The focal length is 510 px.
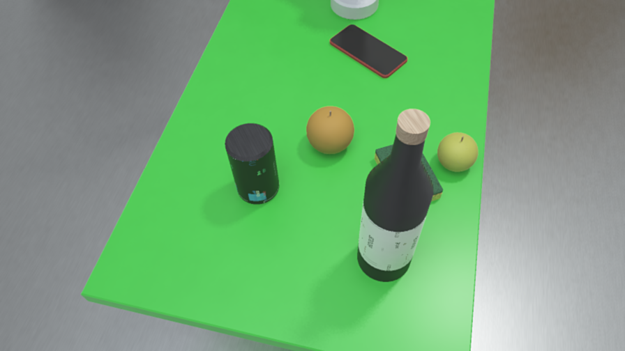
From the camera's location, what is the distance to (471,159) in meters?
0.77

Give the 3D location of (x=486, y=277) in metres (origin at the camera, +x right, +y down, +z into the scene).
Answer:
(0.470, 0.276, 1.376)

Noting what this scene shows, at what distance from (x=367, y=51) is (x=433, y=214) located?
13.76 inches

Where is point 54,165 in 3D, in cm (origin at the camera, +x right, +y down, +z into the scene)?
(-82.0, -3.2, 161.7)

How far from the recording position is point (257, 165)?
69.0cm

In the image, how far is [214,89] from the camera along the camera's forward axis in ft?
2.99

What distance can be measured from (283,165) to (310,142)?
0.06 metres

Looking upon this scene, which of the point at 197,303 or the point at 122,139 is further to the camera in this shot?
the point at 122,139

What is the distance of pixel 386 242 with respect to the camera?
1.977 feet

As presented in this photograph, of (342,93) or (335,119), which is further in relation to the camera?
(342,93)

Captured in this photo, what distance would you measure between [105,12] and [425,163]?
1715 millimetres

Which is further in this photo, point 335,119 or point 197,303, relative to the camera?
point 335,119

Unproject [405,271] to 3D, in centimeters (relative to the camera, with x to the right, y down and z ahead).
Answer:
(12.9, 13.3, 70.4)

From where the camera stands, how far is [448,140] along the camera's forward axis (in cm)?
77.2

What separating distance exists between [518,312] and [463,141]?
2.479 feet

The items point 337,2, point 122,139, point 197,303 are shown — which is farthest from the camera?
point 122,139

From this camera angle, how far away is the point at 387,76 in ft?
2.99

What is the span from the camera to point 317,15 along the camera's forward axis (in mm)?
1016

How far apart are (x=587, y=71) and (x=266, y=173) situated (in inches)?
60.25

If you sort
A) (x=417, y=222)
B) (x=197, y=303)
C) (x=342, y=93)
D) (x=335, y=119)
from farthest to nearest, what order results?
1. (x=342, y=93)
2. (x=335, y=119)
3. (x=197, y=303)
4. (x=417, y=222)

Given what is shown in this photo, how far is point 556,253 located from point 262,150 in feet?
3.51

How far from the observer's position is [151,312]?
0.69m

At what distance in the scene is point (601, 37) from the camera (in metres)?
1.88
